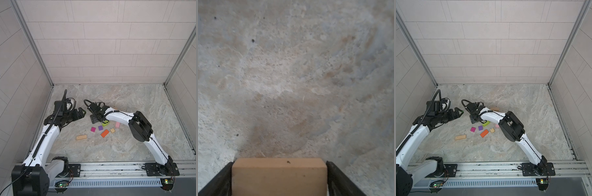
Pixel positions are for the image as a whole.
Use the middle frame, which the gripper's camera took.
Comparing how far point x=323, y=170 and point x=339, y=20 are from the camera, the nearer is point x=323, y=170.
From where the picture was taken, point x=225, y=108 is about 3.6 inches away.
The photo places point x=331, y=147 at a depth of 4.1 inches.
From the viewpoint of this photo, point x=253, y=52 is 3.8 inches away.
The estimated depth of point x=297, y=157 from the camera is 3.9 inches.
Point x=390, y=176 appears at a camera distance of 4.4 inches.
